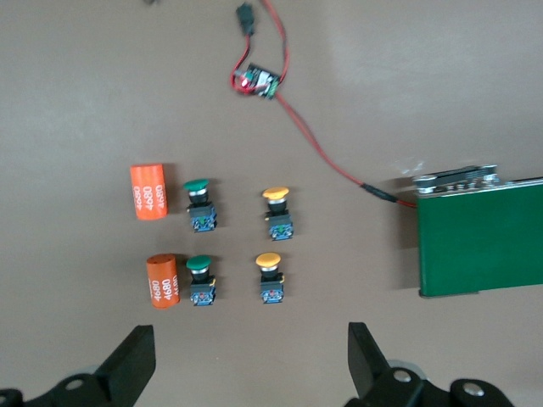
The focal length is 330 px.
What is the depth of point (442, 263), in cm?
46.3
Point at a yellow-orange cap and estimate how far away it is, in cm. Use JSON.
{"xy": [277, 192], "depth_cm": 49.2}
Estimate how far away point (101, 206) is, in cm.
53.6
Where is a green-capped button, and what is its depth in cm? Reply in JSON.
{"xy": [197, 263], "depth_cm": 53.0}
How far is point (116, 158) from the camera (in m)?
0.516
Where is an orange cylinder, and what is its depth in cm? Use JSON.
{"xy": [148, 175], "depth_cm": 48.2}
